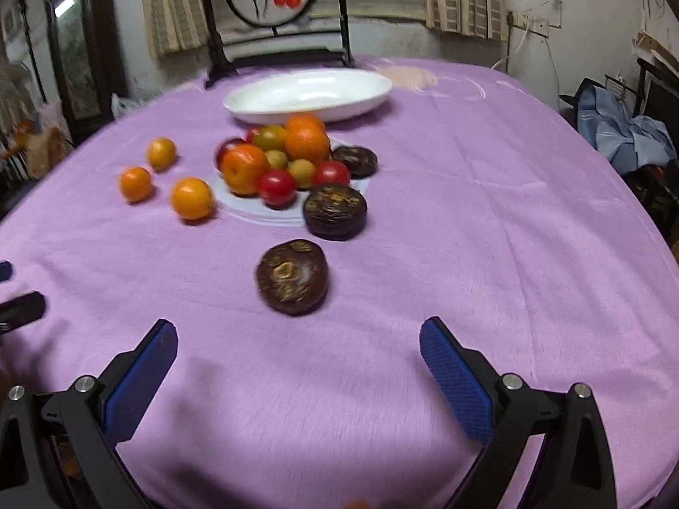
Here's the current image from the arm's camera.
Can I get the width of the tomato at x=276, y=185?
~29 millimetres
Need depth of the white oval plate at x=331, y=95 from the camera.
~441 millimetres
